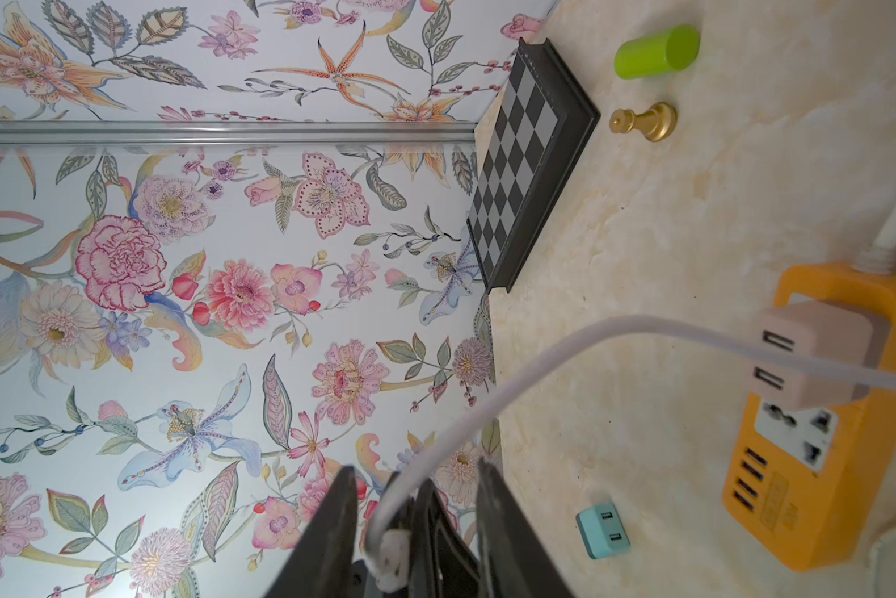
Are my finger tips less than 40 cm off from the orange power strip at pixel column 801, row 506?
Yes.

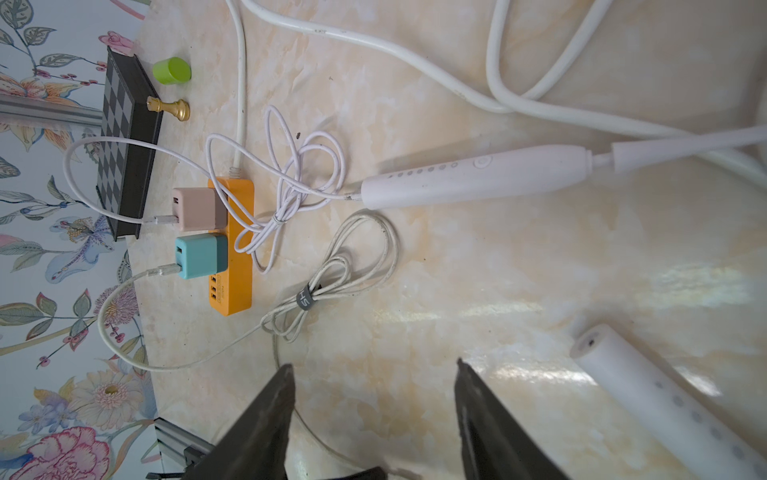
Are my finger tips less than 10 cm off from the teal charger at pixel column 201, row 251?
No.

